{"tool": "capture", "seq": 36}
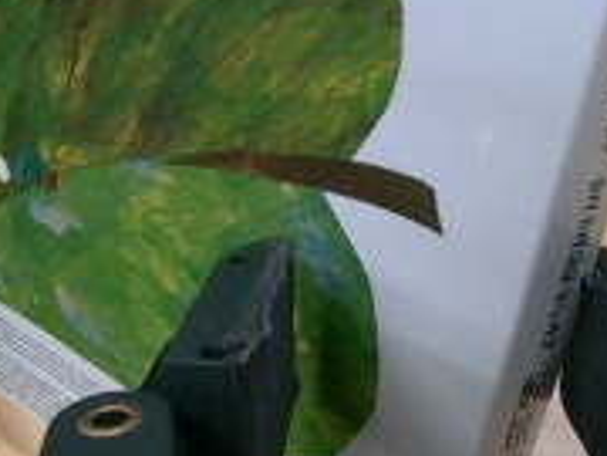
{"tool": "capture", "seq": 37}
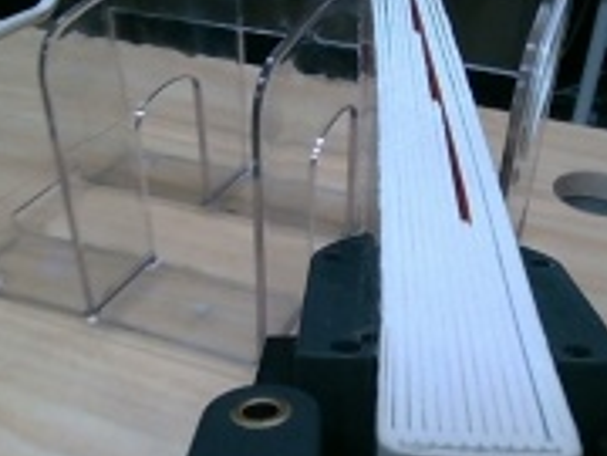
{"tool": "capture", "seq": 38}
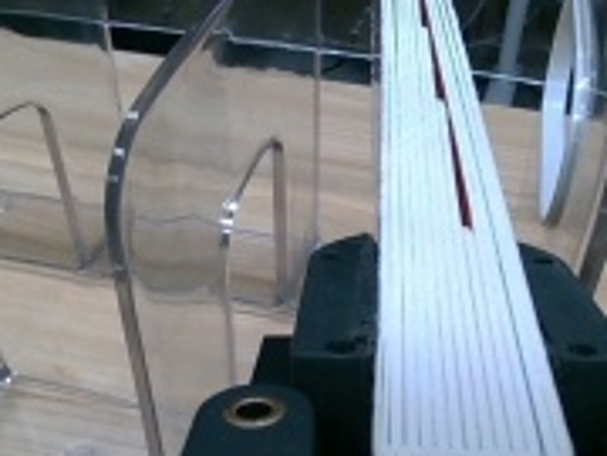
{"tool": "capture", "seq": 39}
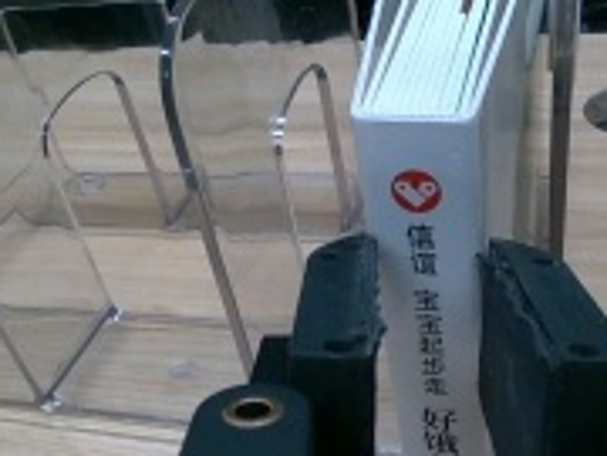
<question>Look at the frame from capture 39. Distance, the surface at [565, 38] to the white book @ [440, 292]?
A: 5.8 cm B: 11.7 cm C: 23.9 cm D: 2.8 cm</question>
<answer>A</answer>
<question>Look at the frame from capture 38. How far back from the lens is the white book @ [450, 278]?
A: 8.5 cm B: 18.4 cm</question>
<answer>A</answer>
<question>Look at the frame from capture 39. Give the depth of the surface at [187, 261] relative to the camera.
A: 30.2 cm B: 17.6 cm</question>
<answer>A</answer>
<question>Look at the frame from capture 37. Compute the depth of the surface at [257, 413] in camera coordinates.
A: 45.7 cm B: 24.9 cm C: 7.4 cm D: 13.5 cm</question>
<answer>C</answer>
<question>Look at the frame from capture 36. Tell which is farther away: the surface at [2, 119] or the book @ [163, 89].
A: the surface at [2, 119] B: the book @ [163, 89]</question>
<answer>A</answer>
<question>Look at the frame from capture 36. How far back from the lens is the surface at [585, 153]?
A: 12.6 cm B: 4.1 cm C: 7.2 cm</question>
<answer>C</answer>
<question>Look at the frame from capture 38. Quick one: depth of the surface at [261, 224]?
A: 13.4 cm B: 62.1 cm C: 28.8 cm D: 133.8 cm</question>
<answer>C</answer>
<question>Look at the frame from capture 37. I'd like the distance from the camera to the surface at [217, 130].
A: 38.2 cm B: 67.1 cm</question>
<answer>A</answer>
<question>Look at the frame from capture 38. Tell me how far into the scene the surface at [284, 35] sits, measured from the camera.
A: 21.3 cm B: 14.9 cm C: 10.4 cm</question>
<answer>A</answer>
